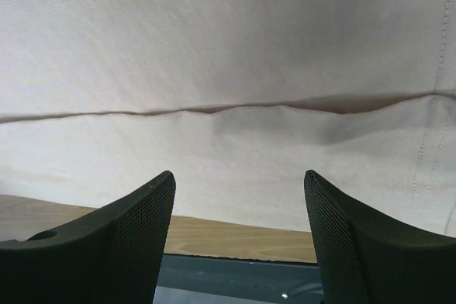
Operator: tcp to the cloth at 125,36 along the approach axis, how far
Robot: 5.1 cm
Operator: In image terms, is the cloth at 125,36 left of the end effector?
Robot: yes
